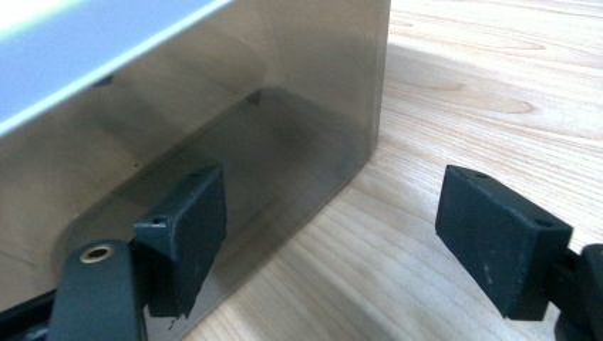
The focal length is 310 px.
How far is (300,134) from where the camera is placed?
0.11 m

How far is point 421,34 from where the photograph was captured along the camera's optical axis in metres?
0.25

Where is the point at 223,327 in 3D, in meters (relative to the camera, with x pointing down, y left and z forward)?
(0.072, 0.035, 0.140)

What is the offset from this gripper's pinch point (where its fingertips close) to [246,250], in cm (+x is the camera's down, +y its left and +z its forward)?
(2.8, 3.2, 1.9)

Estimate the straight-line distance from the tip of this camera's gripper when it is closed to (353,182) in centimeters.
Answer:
6.5

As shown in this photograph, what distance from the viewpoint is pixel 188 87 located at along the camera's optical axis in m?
0.07

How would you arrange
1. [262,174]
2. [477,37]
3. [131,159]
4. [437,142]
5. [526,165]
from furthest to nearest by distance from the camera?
1. [477,37]
2. [437,142]
3. [526,165]
4. [262,174]
5. [131,159]

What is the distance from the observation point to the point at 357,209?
0.16 m

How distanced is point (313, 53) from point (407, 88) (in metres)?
0.14

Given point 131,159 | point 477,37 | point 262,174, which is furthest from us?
point 477,37

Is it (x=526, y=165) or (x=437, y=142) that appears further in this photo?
(x=437, y=142)

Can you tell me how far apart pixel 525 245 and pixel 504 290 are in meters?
0.01

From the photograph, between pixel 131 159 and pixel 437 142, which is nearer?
pixel 131 159

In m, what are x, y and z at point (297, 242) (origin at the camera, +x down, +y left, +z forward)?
(0.037, 0.002, 0.159)

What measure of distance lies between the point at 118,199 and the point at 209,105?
0.03m

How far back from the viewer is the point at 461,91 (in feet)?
0.66

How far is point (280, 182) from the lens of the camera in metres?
0.12

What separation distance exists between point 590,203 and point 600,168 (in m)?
0.02

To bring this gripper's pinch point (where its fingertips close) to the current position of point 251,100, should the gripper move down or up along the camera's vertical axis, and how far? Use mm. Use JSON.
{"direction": "up", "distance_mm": 26}

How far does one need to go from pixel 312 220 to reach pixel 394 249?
0.145 feet

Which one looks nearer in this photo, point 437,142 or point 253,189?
point 253,189

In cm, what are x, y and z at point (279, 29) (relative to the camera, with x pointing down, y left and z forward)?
(-3.8, 0.6, 8.2)

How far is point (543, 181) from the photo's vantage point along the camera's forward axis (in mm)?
150

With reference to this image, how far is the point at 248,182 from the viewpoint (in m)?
0.10

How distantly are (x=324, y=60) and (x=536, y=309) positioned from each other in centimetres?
8.6

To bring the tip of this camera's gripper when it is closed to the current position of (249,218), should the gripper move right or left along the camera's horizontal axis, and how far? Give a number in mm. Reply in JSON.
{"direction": "left", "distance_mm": 28}

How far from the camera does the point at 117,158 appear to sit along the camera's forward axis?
0.07 m
